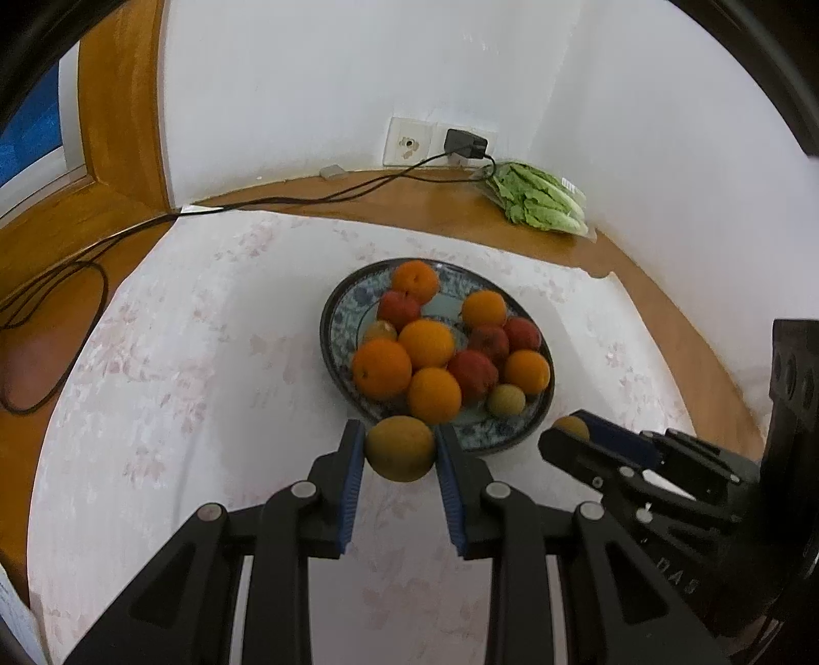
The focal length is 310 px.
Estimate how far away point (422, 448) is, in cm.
10.8
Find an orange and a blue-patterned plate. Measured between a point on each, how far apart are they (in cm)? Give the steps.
Orange: pixel (382, 368), depth: about 17.1 cm
Blue-patterned plate: pixel (351, 308), depth: about 22.8 cm
Gap in the image plane: about 4.8 cm
Depth gap = 22.8 - 17.1 = 5.7 cm
Straight-line distance = sqrt(gap in the image plane^2 + depth gap^2) = sqrt(4.8^2 + 5.7^2) = 7.5 cm
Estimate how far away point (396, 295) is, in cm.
21.2
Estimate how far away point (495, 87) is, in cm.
42.0
